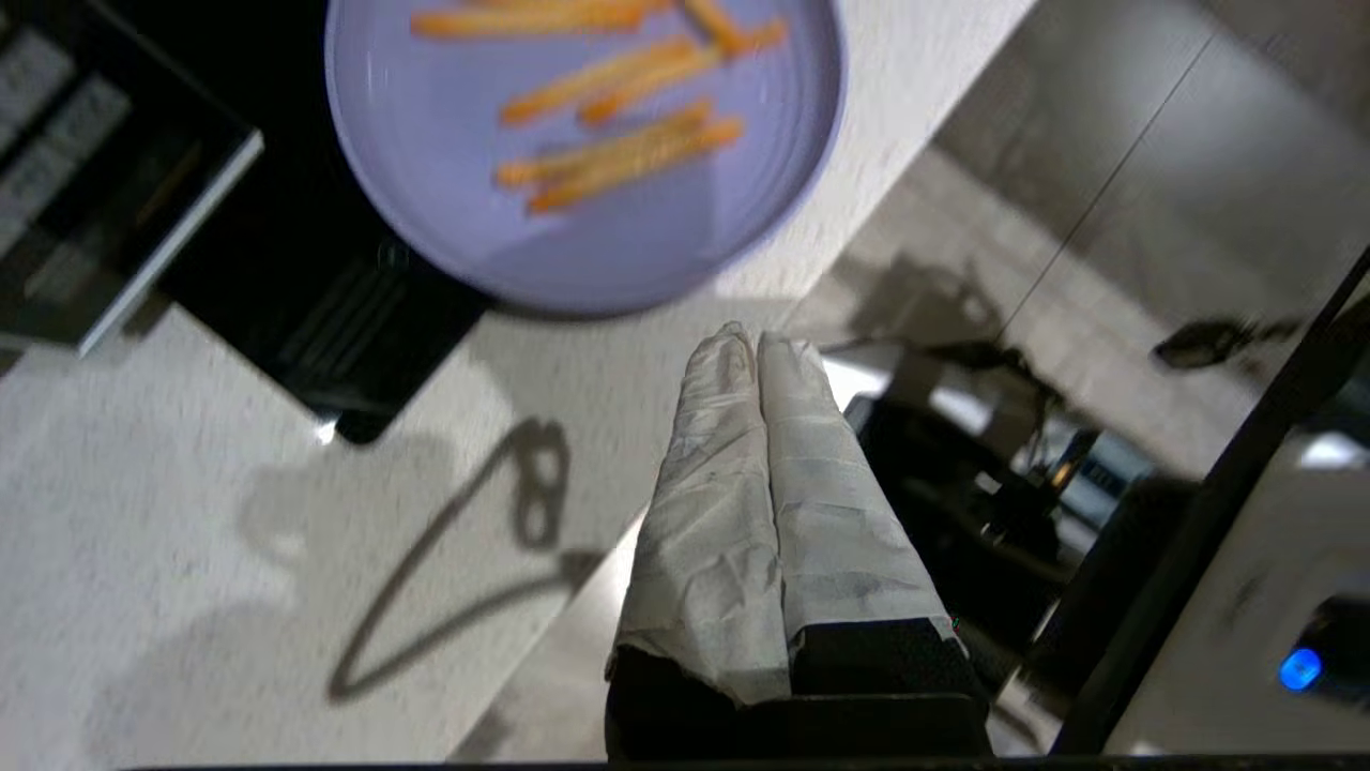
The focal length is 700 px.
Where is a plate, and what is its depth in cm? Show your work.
Location: (615, 255)
Edges: (346, 156), (825, 156)
Size in pixels = 825 - 346 = 479 px
Real size: about 18.9 cm
Depth = focal length * real size / size in pixels = 700 * 18.9 / 479 = 27.6 cm
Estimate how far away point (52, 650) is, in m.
0.267
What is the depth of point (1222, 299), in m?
1.121
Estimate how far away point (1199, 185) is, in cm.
112.5
